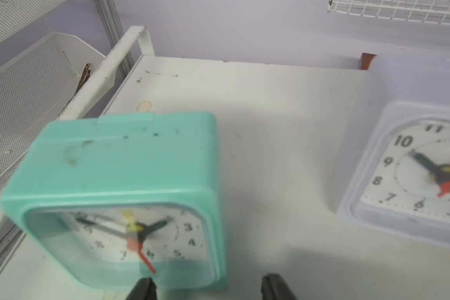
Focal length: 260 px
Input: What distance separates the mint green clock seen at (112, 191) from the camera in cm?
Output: 6.5cm
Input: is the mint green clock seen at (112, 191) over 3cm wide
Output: Yes
